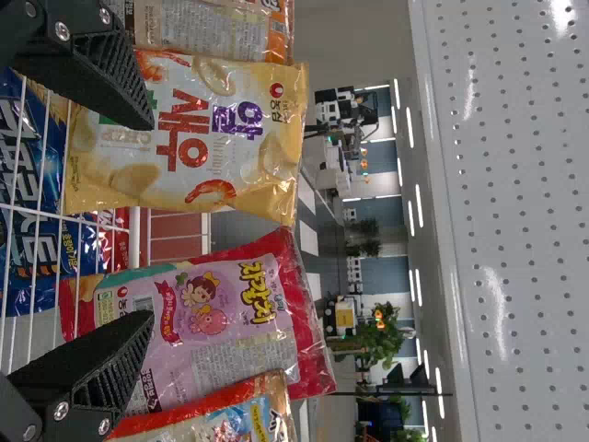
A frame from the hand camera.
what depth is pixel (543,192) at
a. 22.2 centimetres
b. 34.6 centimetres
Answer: b.
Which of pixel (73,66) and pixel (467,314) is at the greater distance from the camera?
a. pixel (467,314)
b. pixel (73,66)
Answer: a.
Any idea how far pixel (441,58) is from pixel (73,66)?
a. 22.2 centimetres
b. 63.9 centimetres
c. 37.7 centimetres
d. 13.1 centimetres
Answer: c.
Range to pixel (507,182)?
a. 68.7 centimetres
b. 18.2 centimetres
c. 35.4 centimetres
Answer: c.
